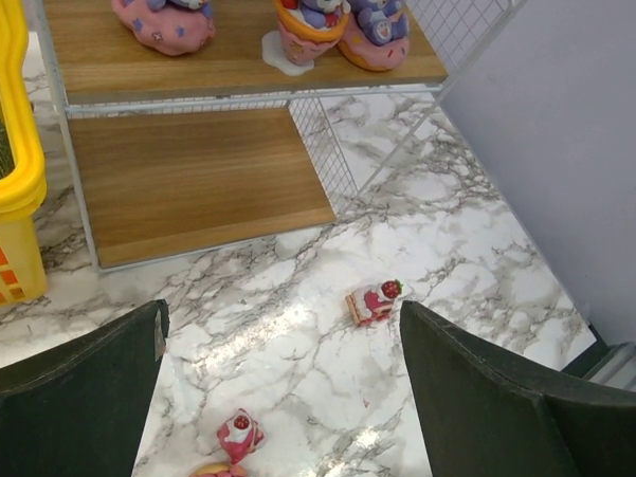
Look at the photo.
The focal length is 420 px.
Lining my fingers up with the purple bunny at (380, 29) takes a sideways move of 63 millimeters right.
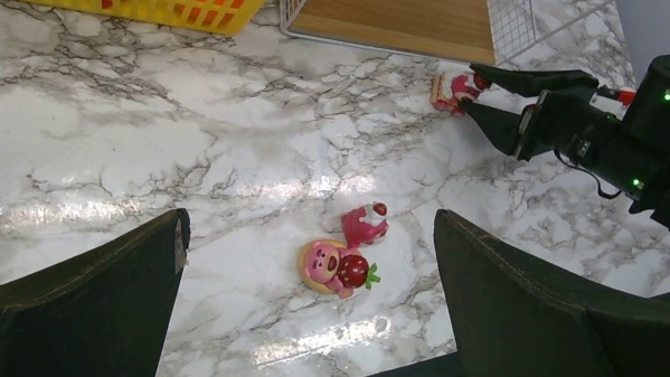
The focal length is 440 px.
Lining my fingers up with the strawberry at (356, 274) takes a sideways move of 32 millimeters right.
